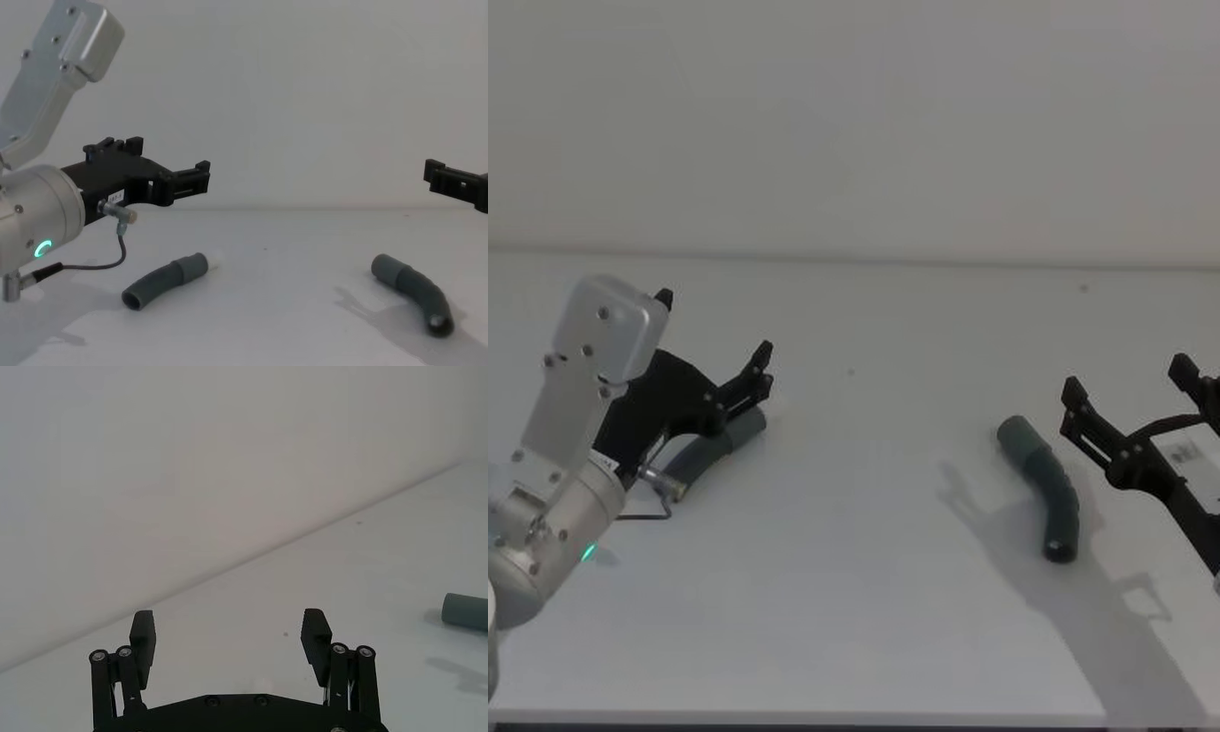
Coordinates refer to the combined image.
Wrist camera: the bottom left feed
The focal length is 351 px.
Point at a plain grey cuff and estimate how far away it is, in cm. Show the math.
Pixel: (471, 612)
Opposite edges: (469, 629), (475, 596)
Size in pixels = sqrt((475 - 469)**2 + (629 - 596)**2) = 34 px
Actual size ~ 3.1 cm
Distance = focal length * actual size / size in pixels = 351 * 3.1 / 34 = 32.0 cm
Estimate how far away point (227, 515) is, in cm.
51.7
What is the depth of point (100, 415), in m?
0.381
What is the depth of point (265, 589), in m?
0.470
